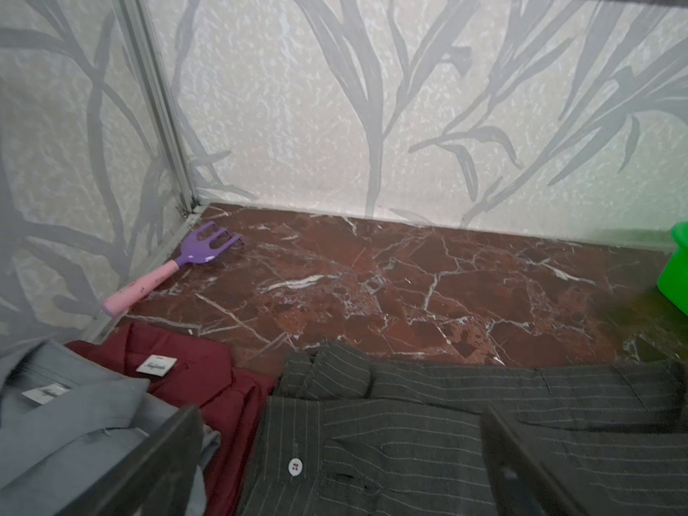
### For alignment with the dark red shirt at column 229, row 393, is a rightward move of the end effector required?
A. No
B. Yes
A. No

### How should I move, left or right, to get my gripper in line with the white button at column 295, row 466?
A. left
B. right
A. left

### Would the dark red shirt at column 229, row 393 remain out ahead of the end effector after it moves 400 mm forward?
A. Yes
B. No
B. No

